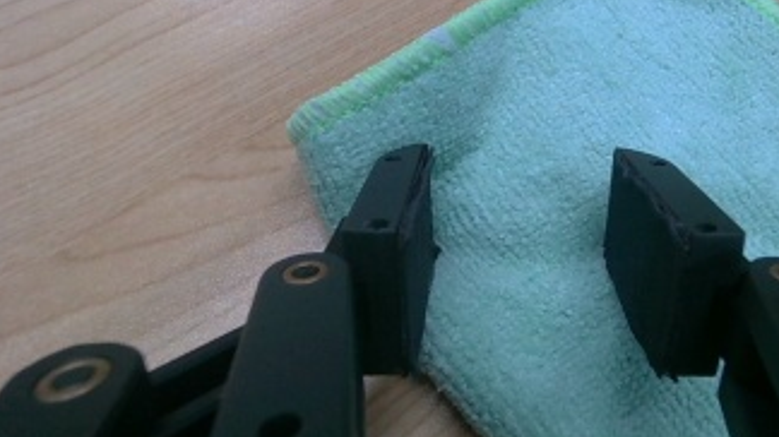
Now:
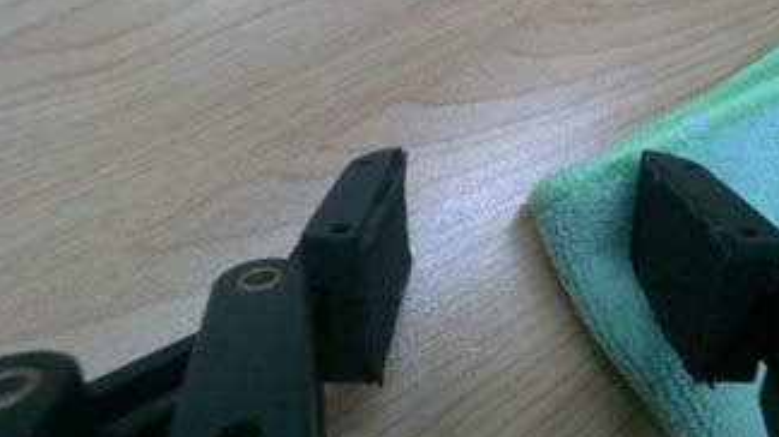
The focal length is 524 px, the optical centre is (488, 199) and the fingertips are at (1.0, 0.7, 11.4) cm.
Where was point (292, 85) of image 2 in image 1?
[216, 87]
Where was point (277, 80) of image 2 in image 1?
[201, 84]
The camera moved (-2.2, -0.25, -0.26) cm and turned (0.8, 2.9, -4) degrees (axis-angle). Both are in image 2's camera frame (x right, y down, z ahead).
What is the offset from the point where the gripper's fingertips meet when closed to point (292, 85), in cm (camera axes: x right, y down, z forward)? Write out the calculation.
Match in image 1: (216, 87)
Lens distortion: small
Without the rotation = (216, 87) rotated by (-0.8, -2.9, 4) degrees = (191, 72)
Parallax in x = 191 − 292 = -101 px
Pixels from centre = 191 − 488 = -297 px
Depth = (focal length × move right − pixels from centre × move ahead) ÷ parallax = (524 × (-2.2) − (-297) × (-0.26)) ÷ (-101) = (-1152.8 − 77.22) ÷ (-101) = -1230.02 ÷ (-101) = 12.2 cm
Right of the camera = (x − centre x) × depth ÷ focal length = (292 − 488) × 12.2 ÷ 524 = -4.6 cm
Down from the camera = (y − centre y) × depth ÷ focal length = (85 − 199) × 12.2 ÷ 524 = -2.7 cm
From the fingertips = (right, down, depth) − fingertips = (-4.6, -2.7, 12.2) − (1.0, 0.7, 11.4) = (-5.6, -3.4, 0.8) cm
Between the fingers? no
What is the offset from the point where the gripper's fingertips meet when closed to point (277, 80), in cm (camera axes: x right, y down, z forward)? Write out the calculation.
Match in image 1: (201, 84)
Lens distortion: small
Without the rotation = (201, 84) rotated by (-0.8, -2.9, 4) degrees = (175, 67)
Parallax in x = 175 − 277 = -102 px
Pixels from centre = 175 − 488 = -313 px
Depth = (focal length × move right − pixels from centre × move ahead) ÷ parallax = (524 × (-2.2) − (-313) × (-0.26)) ÷ (-102) = (-1152.8 − 81.38) ÷ (-102) = -1234.18 ÷ (-102) = 12.1 cm
Right of the camera = (x − centre x) × depth ÷ focal length = (277 − 488) × 12.1 ÷ 524 = -4.9 cm
Down from the camera = (y − centre y) × depth ÷ focal length = (80 − 199) × 12.1 ÷ 524 = -2.7 cm
From the fingertips = (right, down, depth) − fingertips = (-4.9, -2.7, 12.1) − (1.0, 0.7, 11.4) = (-5.9, -3.4, 0.7) cm
Between the fingers? no
